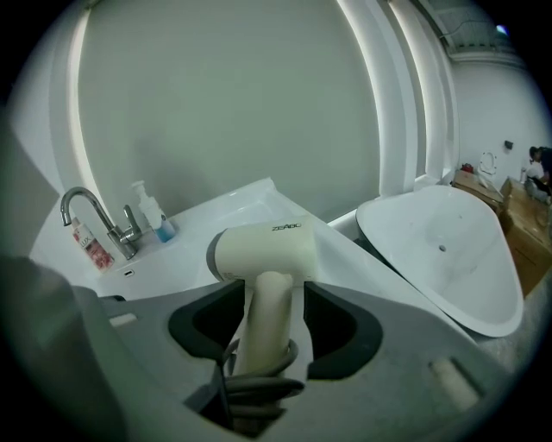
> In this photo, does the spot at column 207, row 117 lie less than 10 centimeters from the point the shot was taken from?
no
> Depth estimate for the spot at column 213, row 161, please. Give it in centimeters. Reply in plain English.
The depth of the spot at column 213, row 161 is 42.9 centimeters.
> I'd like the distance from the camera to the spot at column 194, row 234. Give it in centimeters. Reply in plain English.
Looking through the camera, the spot at column 194, row 234 is about 30.5 centimeters away.
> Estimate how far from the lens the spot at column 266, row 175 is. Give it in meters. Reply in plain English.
The distance from the camera to the spot at column 266, row 175 is 0.505 meters.
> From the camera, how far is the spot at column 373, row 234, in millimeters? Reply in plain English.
The z-distance from the camera to the spot at column 373, row 234 is 285 millimeters.
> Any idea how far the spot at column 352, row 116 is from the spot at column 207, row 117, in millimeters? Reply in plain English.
The spot at column 207, row 117 lies at a distance from the spot at column 352, row 116 of about 641 millimeters.
